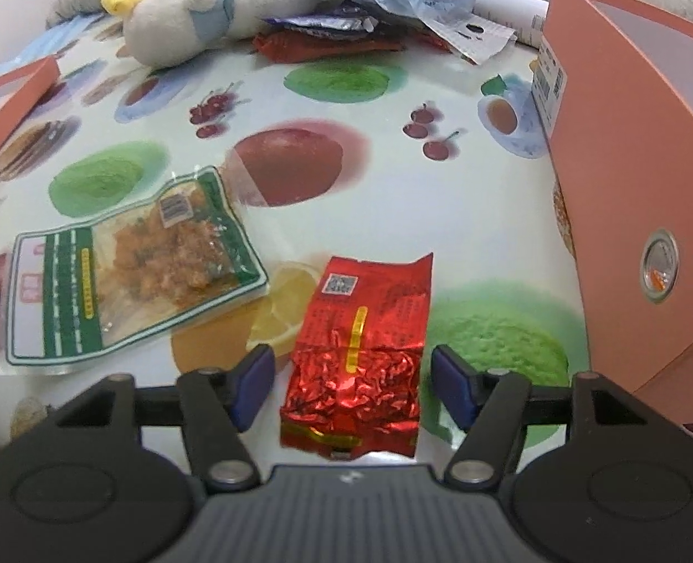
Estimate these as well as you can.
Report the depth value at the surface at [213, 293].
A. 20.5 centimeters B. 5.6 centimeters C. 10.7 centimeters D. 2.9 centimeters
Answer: A
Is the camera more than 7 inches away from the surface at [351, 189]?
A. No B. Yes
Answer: B
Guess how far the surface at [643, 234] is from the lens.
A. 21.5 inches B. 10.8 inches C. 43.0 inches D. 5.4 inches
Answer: D
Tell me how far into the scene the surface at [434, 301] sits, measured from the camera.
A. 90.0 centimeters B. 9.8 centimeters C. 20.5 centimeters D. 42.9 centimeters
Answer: C
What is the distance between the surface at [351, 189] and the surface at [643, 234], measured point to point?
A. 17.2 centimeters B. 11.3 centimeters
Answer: A
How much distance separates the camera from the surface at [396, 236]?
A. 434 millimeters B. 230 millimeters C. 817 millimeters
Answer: B
